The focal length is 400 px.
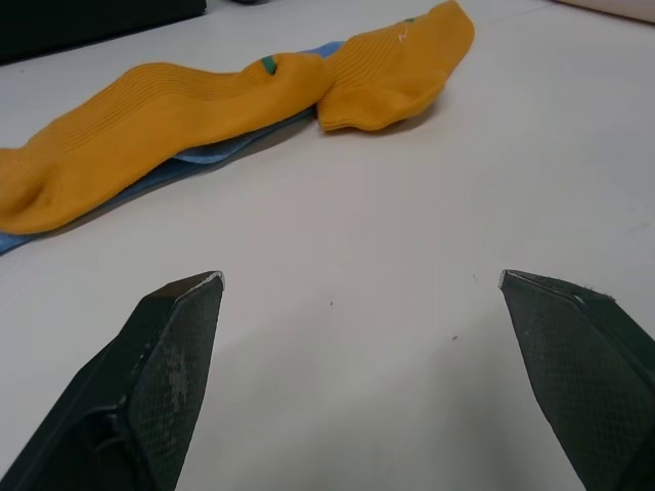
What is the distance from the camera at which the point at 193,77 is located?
244 mm

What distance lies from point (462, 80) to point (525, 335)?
23.6cm

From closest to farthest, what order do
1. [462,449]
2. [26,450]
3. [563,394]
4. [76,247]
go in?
[26,450] → [563,394] → [462,449] → [76,247]

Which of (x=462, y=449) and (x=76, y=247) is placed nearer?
(x=462, y=449)

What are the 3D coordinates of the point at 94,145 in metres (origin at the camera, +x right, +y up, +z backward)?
(-0.123, 0.052, -0.213)

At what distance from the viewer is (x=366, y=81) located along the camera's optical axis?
0.26 metres

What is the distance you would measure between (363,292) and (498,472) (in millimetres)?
71

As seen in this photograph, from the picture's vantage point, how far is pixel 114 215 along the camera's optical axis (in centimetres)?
20.0

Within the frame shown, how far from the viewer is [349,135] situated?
237 mm

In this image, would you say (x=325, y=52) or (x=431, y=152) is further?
(x=325, y=52)

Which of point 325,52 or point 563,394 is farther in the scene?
point 325,52

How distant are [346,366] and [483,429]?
0.141 feet

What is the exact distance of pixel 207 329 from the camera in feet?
0.29

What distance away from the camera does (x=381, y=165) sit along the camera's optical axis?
0.696 ft

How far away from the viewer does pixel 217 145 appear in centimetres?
21.7

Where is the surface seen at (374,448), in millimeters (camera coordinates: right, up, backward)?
(13, -57, -111)

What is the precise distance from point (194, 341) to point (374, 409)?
0.06 m

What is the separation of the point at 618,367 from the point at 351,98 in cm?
21.6

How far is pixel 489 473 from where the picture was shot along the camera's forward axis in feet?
0.33

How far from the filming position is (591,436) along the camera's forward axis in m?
0.07

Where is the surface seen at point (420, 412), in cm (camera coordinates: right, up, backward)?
(2.7, -4.9, -11.6)

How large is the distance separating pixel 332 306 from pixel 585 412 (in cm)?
8.9

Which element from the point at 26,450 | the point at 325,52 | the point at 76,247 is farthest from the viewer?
the point at 325,52
